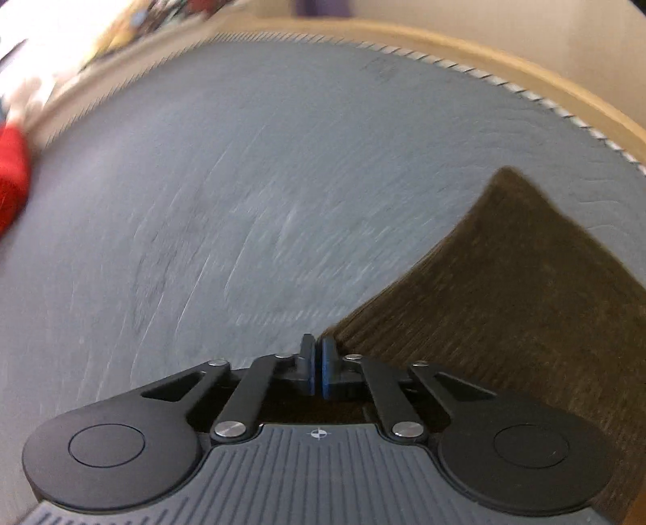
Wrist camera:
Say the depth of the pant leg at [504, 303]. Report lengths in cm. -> 14.2 centimetres.
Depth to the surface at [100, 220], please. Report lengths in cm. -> 29.1 centimetres.
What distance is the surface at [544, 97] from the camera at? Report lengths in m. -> 0.317 metres.
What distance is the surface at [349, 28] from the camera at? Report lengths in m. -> 0.509 metres.
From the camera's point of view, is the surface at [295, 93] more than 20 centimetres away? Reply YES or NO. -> YES.
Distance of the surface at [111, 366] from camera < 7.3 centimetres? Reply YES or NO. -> NO.
